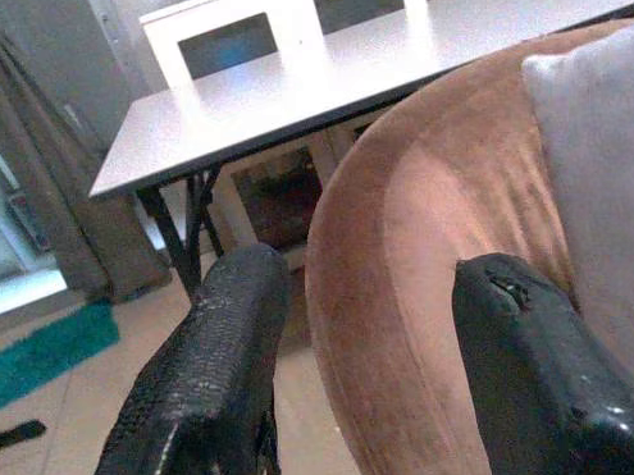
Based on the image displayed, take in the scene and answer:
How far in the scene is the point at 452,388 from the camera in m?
0.447

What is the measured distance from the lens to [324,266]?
0.518 m

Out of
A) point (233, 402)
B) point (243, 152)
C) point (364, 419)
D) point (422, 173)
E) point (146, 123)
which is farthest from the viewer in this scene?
point (146, 123)

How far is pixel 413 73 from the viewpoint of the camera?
766 mm

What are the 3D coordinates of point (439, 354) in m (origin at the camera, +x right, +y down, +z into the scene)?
(0.109, 0.103, 0.460)

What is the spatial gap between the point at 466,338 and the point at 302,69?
0.962 m

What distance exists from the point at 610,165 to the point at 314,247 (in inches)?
11.21

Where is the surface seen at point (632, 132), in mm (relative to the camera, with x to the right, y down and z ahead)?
(209, -70, 339)

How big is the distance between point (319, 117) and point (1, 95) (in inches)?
41.66

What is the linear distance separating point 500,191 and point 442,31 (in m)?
0.455

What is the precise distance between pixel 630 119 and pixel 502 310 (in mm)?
317

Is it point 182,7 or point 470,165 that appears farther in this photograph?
point 182,7

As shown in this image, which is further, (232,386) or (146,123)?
(146,123)

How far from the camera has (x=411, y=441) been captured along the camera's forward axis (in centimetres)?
42.2

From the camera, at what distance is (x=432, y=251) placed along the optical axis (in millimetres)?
530

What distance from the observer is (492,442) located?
3.06 inches

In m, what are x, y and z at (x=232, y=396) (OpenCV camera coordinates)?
(-0.010, 0.019, 0.062)

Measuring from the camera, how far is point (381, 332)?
1.499 ft

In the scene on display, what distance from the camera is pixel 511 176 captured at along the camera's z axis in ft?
2.016

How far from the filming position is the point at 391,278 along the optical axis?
48.6 centimetres

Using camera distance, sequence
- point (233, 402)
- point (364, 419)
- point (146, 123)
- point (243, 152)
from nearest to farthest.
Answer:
point (233, 402), point (364, 419), point (243, 152), point (146, 123)

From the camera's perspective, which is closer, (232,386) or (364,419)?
(232,386)

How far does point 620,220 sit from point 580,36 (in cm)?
42.9
